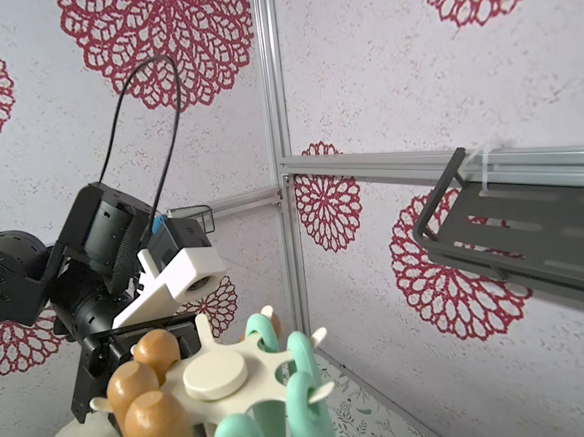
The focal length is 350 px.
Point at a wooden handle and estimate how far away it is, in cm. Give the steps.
Position in the image: (157, 350)
Opposite edges: (143, 337), (171, 365)
Size in pixels = sqrt((171 - 143)**2 + (365 - 337)**2) = 40 px
Physical size ~ 1.9 cm
Distance from the camera = focal length * physical size / size in pixels = 350 * 1.9 / 40 = 16.6 cm
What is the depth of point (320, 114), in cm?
66.5
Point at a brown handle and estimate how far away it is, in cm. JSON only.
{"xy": [133, 380], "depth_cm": 15.1}
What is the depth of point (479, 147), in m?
0.429
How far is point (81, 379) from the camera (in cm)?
23.7
